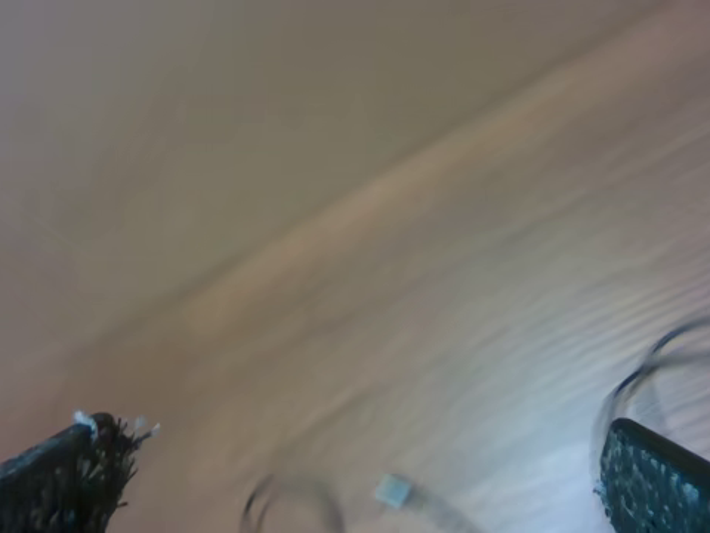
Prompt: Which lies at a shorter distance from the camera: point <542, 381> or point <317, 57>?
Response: point <542, 381>

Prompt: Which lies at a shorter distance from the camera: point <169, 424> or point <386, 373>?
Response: point <386, 373>

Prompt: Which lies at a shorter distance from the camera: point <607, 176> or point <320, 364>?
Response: point <607, 176>

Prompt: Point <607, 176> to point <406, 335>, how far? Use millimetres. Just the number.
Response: 253

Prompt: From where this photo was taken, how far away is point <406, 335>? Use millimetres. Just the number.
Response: 498

